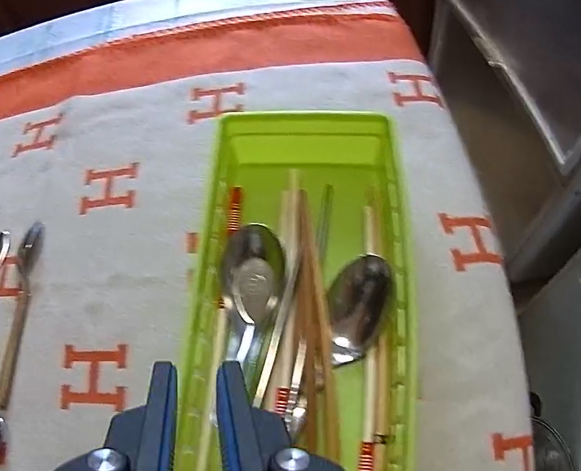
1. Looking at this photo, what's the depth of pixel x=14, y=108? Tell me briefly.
The distance between the lens and pixel x=14, y=108 is 38.8 cm.
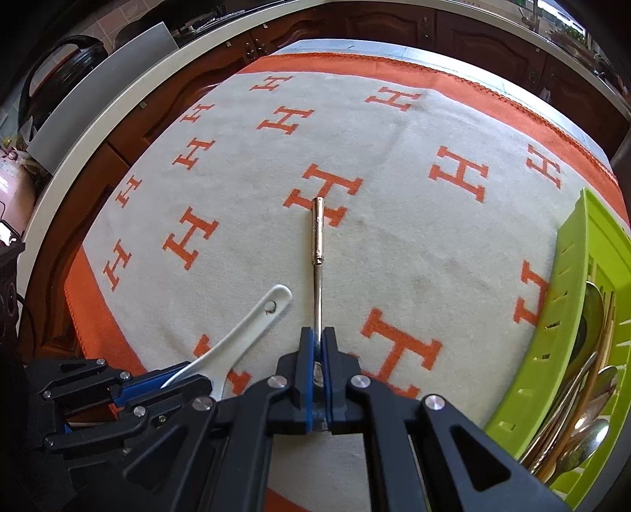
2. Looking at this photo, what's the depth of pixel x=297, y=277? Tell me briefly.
The distance between the lens and pixel x=297, y=277 is 14.6 cm.
